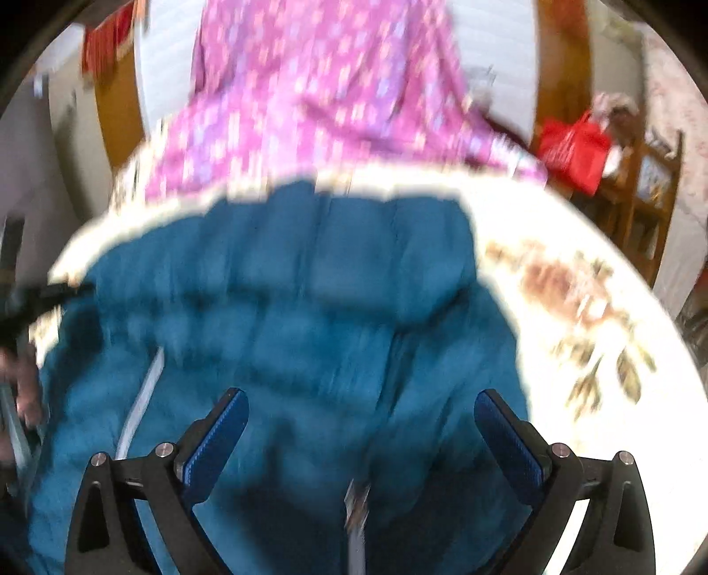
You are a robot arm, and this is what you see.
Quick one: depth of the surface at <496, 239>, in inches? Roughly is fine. 13 inches
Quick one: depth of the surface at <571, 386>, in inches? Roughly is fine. 7 inches
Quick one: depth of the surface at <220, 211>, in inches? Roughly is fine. 9 inches
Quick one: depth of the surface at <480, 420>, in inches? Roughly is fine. 4 inches
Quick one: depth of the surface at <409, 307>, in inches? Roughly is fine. 8 inches
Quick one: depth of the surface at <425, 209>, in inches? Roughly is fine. 9 inches
